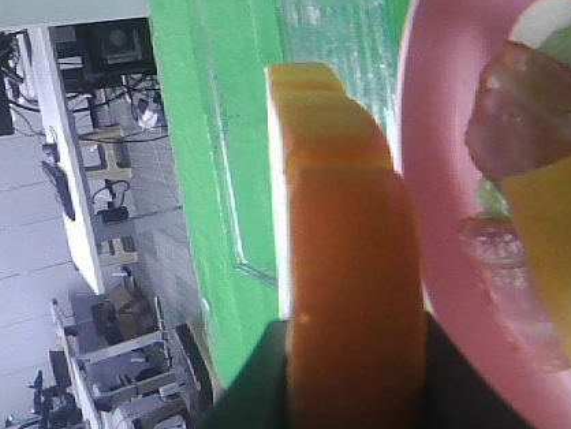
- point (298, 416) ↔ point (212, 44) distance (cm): 44.0
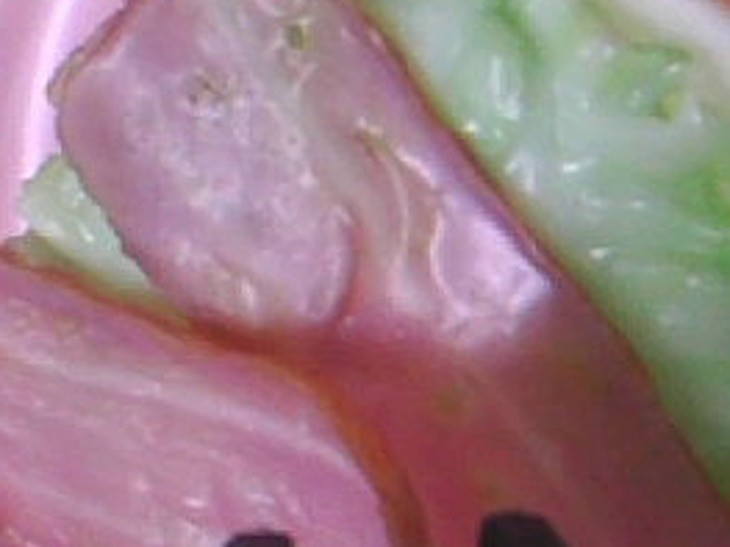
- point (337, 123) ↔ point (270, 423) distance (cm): 3.9
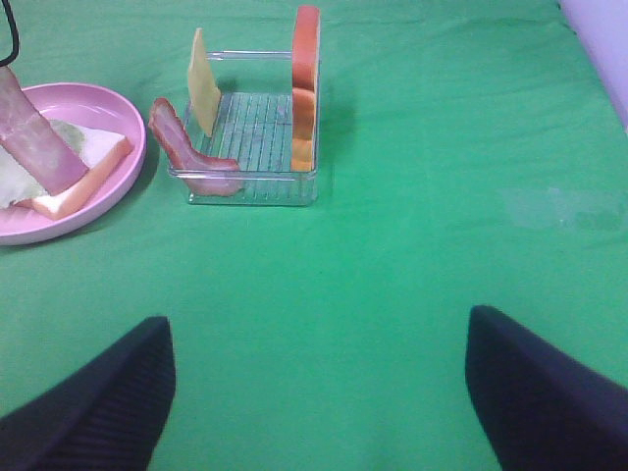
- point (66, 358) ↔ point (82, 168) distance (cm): 18.1
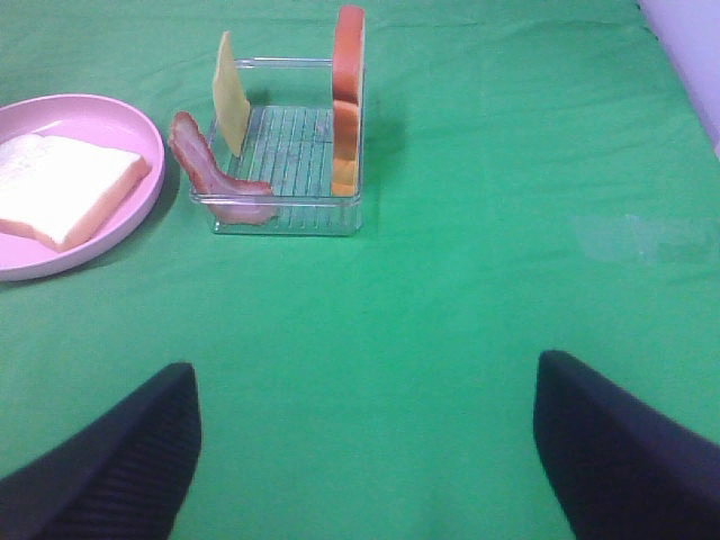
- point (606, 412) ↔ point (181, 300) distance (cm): 38.0
